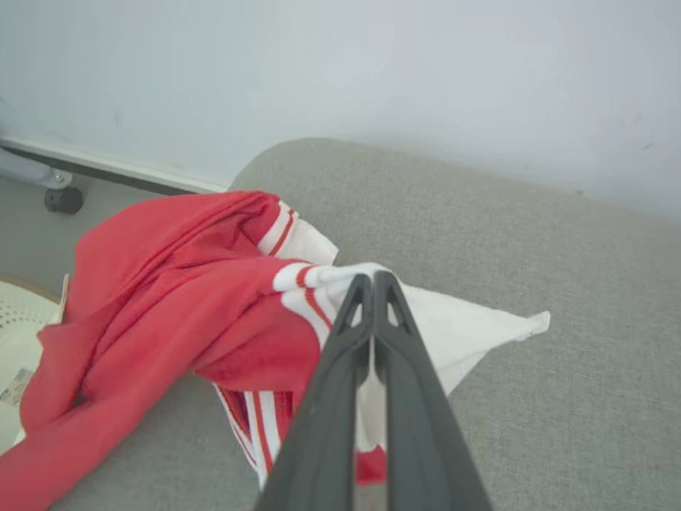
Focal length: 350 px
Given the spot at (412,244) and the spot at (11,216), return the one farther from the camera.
spot at (11,216)
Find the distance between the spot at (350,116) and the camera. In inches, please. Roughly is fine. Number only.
16
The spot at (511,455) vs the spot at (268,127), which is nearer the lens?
spot at (511,455)
